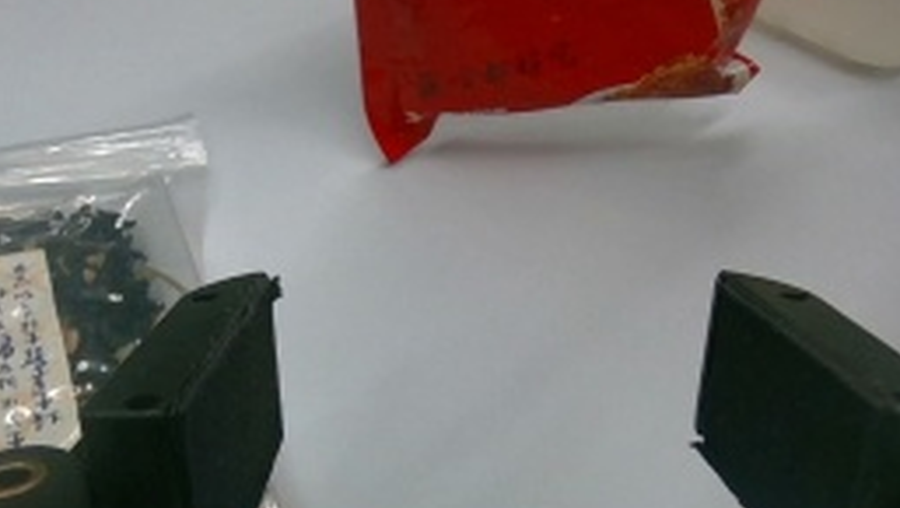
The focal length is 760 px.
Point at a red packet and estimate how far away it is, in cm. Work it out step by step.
Location: (502, 26)
Edge pixels: (362, 52), (733, 52)
Size in pixels = 733 - 362 = 371 px
True size ≈ 12.9 cm
Distance = focal length · true size / size in pixels = 760 · 12.9 / 371 = 26.4 cm
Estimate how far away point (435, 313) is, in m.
0.23
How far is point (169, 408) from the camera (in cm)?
7.4
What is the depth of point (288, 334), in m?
0.23
